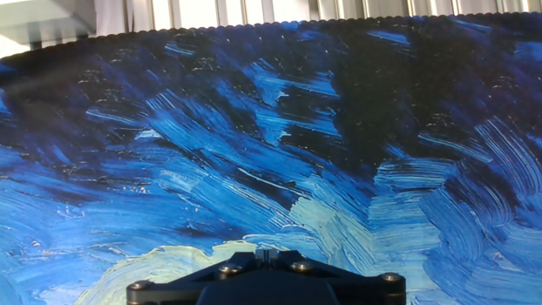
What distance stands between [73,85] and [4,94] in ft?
0.186

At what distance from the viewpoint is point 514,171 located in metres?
0.327

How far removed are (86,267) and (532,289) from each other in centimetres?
36.2

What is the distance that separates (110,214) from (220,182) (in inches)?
3.61

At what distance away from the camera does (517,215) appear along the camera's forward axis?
0.325 m

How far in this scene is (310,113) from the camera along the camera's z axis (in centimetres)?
32.8

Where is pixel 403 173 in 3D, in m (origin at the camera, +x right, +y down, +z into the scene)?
(0.109, 0.018, 0.326)

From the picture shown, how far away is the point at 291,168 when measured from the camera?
1.068ft

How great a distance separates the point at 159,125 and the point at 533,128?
0.313m

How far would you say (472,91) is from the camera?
331mm

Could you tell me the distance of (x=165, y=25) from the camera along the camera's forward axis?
1.096 ft

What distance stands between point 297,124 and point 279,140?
0.81 inches

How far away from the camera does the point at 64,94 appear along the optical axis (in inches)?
12.85

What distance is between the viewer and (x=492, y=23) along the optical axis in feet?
1.098

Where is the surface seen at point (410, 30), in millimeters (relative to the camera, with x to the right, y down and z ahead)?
(119, -104, 334)

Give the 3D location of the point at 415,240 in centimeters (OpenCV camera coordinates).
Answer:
(11.8, 7.1, 32.3)

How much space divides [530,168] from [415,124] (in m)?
0.102

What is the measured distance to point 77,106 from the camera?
1.070 ft
